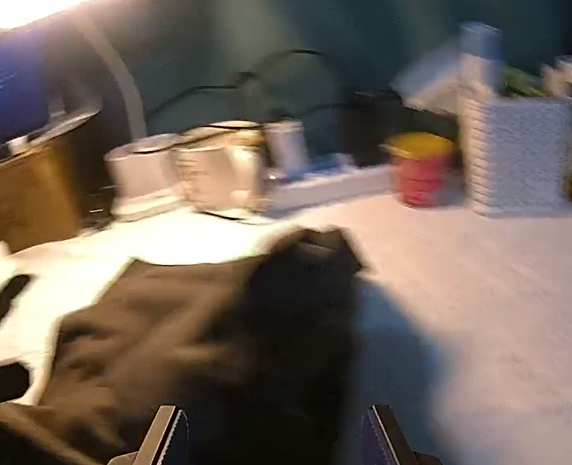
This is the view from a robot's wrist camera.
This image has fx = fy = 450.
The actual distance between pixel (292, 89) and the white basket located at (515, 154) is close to 24.6 centimeters.
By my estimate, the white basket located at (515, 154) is 37.6 centimeters from the camera.
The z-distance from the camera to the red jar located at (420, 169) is 43.0 centimeters.
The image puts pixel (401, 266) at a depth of 37.4 centimeters.
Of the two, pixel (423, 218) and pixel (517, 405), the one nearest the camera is pixel (517, 405).
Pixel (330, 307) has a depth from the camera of 27.9 centimeters.
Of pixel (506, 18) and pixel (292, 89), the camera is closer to pixel (506, 18).
